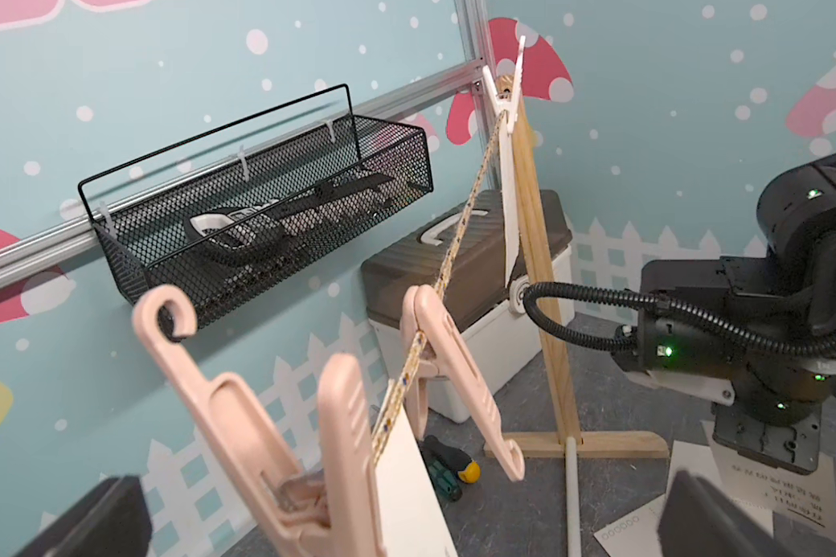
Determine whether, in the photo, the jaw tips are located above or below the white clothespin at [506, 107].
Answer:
below
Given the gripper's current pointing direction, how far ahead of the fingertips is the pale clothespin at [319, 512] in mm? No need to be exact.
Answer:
6 mm
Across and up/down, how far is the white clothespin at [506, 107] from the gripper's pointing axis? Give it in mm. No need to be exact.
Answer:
right: 92 mm, down: 49 mm
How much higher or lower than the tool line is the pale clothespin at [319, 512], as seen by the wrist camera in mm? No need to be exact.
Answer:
down: 10 mm
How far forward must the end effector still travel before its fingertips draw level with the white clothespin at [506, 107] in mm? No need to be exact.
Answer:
381 mm
